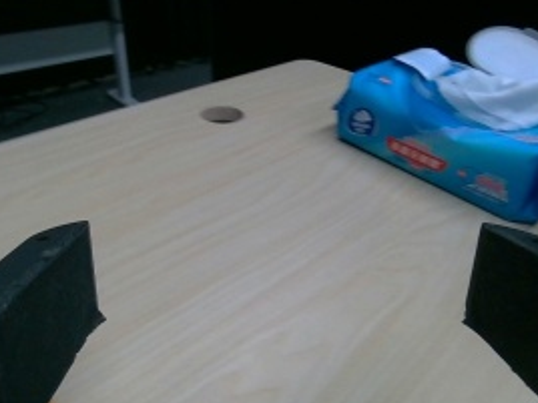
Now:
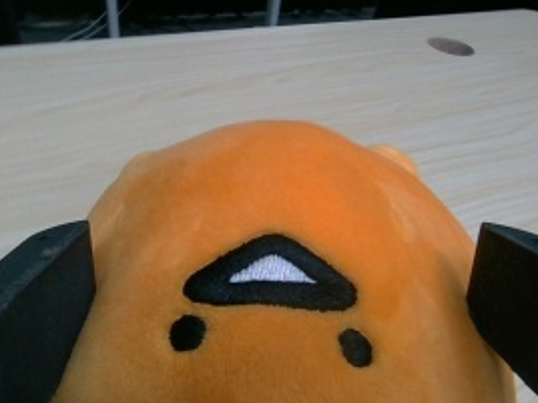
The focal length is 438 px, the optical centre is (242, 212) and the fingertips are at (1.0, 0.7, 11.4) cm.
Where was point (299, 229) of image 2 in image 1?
out of view
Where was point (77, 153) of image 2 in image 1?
out of view
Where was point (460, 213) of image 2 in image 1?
[211, 295]
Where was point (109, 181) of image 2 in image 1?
out of view
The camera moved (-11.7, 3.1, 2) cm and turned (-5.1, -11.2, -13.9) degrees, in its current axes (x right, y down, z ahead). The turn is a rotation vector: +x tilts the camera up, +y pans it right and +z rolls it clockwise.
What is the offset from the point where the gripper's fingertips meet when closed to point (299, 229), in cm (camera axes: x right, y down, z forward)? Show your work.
In image 1: out of view, so can't triangulate
Estimated depth ~ 8.7 cm
Right of the camera = (x - centre x) * depth / focal length = (299 - 242) * 8.7 / 438 = 1.1 cm
Down from the camera = (y - centre y) * depth / focal length = (229 - 212) * 8.7 / 438 = 0.3 cm
Offset = (right, down, depth) - fingertips = (1.1, 0.3, 8.7) - (1.0, 0.7, 11.4) = (0.1, -0.4, -2.7) cm
Between the fingers? maybe
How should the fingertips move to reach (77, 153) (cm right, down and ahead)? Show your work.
In image 1: out of view, so can't triangulate
Estimated depth ~ 26.6 cm
Right of the camera = (x - centre x) * depth / focal length = (77 - 242) * 26.6 / 438 = -10.0 cm
Down from the camera = (y - centre y) * depth / focal length = (153 - 212) * 26.6 / 438 = -3.6 cm
Offset = (right, down, depth) - fingertips = (-10.0, -3.6, 26.6) - (1.0, 0.7, 11.4) = (-11.0, -4.3, 15.2) cm
Between the fingers? no
